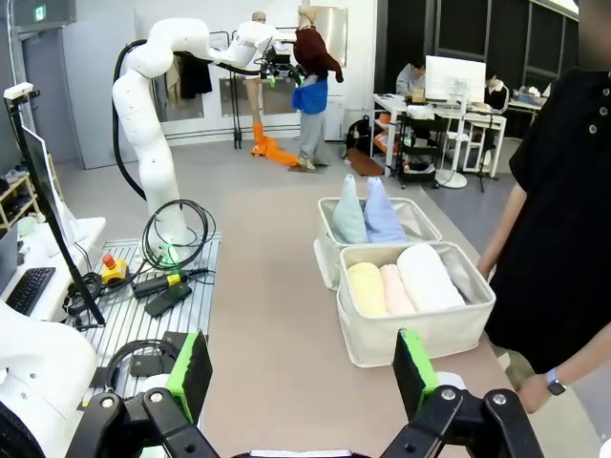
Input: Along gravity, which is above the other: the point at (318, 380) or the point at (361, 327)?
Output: the point at (361, 327)
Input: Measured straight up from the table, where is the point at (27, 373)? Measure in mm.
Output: 261 millimeters
